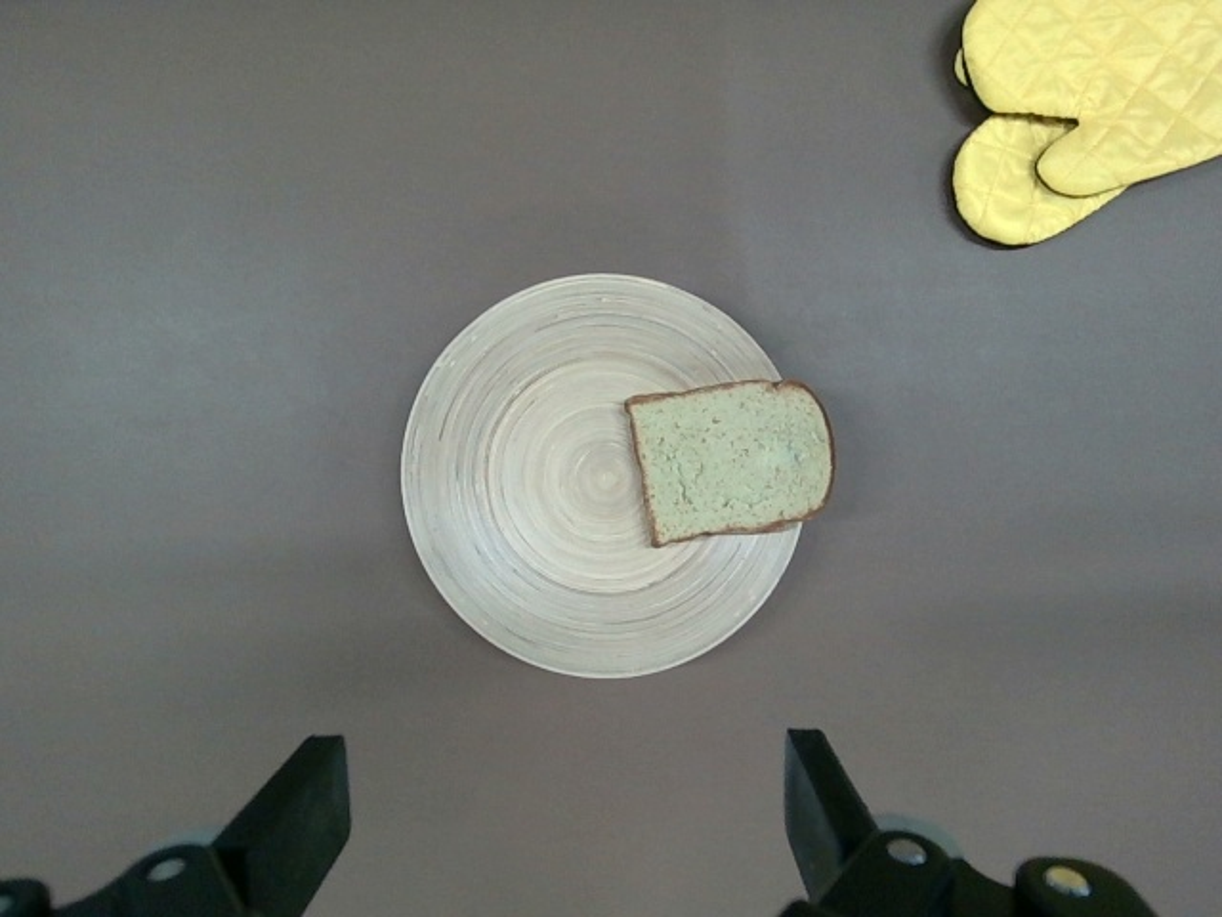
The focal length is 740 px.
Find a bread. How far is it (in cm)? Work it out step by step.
Position in the image: (736, 453)
Edge pixels: (642, 472), (831, 446)
Size in the image = sqrt((831 - 642)^2 + (472 - 446)^2) = 191 px
Real size ≈ 13.8 cm
Distance = focal length * real size / size in the image = 740 * 13.8 / 191 = 53.5 cm
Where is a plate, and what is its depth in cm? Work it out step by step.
Position in the image: (524, 505)
Edge pixels: (569, 277), (622, 675)
Size in the image = sqrt((622 - 569)^2 + (675 - 277)^2) = 402 px
Real size ≈ 30.2 cm
Distance = focal length * real size / size in the image = 740 * 30.2 / 402 = 55.6 cm
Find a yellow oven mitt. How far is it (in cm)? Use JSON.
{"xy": [1127, 71], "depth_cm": 52.1}
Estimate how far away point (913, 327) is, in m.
0.570
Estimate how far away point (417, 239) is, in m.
0.578
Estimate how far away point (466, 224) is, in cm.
57.6
